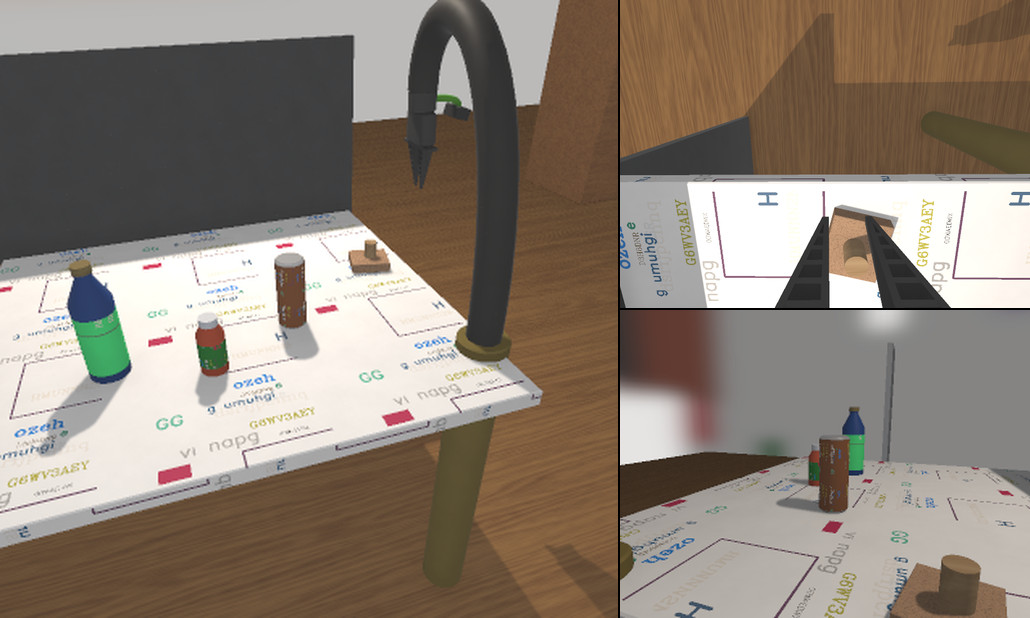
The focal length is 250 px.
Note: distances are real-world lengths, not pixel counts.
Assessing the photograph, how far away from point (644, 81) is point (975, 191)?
1.10m

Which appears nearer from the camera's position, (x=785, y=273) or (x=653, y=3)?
(x=785, y=273)

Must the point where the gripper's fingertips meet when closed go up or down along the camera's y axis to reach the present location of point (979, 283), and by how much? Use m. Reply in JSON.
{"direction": "down", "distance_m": 0.139}

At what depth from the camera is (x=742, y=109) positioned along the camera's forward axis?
94.4 cm

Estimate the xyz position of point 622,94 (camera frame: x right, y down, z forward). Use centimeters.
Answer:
(-76.0, -22.2, 93.9)

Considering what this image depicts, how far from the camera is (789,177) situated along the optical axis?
33.0cm

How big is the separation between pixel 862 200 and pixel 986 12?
899 mm

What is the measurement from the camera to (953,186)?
1.017ft

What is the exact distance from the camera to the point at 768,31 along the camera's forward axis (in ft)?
2.86

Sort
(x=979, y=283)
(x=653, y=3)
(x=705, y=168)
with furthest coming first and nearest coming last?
(x=653, y=3), (x=705, y=168), (x=979, y=283)

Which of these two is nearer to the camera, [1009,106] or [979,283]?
[979,283]

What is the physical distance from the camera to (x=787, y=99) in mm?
930

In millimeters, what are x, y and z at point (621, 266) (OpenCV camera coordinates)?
(-285, 159, 351)

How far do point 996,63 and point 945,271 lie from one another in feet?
2.78

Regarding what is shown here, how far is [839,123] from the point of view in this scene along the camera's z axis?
0.95 meters

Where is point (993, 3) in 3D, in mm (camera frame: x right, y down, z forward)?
(561, -501, 835)

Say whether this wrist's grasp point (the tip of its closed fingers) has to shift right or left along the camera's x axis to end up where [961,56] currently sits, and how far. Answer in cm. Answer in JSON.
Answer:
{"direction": "right", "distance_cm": 46.8}

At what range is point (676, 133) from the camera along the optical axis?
973 millimetres

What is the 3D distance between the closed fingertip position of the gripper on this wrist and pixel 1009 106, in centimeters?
104.0

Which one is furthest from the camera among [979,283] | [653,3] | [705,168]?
[653,3]

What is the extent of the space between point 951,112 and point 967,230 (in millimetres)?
715

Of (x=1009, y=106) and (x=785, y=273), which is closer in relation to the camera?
(x=785, y=273)

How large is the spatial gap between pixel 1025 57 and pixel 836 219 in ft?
3.24

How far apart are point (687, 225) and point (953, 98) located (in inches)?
36.50

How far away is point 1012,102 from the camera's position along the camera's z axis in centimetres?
91.6

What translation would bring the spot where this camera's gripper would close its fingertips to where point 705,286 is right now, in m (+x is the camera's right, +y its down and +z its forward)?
(-0.182, 0.150, 0.208)

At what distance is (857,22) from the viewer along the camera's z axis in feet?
2.82
